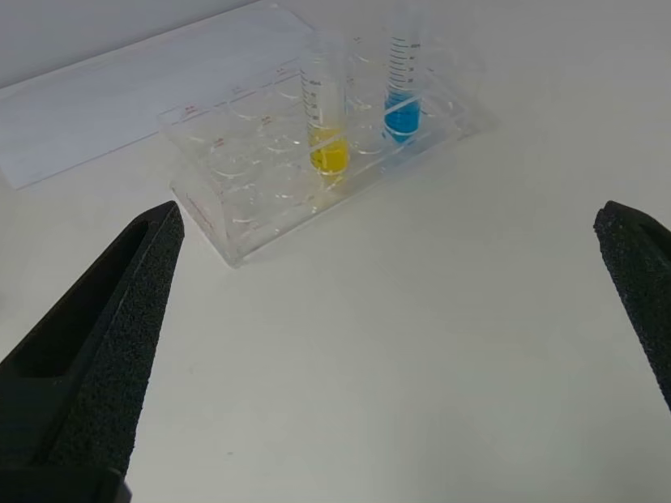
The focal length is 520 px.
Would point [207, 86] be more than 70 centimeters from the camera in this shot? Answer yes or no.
No.
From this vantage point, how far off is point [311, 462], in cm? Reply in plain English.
It's roughly 31.1 centimeters from the lens.
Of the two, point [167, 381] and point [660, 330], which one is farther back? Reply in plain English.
I'd go with point [167, 381].
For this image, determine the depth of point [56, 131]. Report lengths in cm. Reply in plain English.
It's 41.9 centimeters away.
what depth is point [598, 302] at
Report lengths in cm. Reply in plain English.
Its depth is about 38.5 centimeters.
